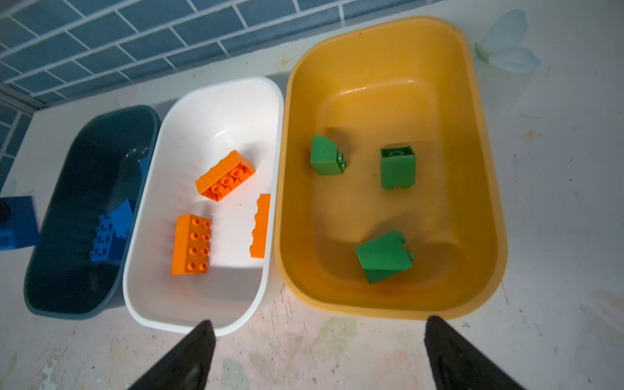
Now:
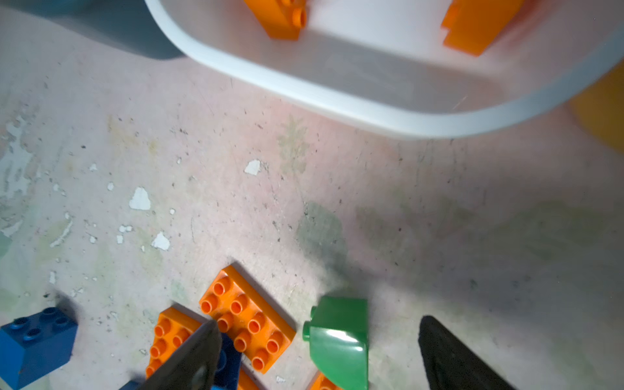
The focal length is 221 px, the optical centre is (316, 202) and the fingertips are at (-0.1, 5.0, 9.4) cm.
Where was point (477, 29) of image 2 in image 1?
[259, 246]
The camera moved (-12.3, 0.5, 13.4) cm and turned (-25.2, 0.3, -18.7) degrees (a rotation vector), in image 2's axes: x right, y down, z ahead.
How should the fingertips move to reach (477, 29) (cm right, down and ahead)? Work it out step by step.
In image 1: (259, 246)
Lens distortion: small
With the camera's turn undone = (259, 246) rotated by (25.2, -0.3, 18.7) degrees = (261, 127)
Disparity in x = 261 - 477 = -216 px
Pixels from centre = 261 - 316 = -55 px
Depth = (focal length * move right - pixels from centre * move ahead) / disparity = (221 * (-12.3) - (-55) * 13.4) / (-216) = (-2718.3 - (-737)) / (-216) = -1981.3 / (-216) = 9.2 cm
Right of the camera ≈ 6.7 cm
Down from the camera ≈ -6.8 cm
From the fingertips = (right, down, depth) - fingertips = (6.7, -6.8, 9.2) - (-0.1, 5.0, 9.4) = (6.8, -11.8, -0.2) cm
Is that point where the fingertips would close? no
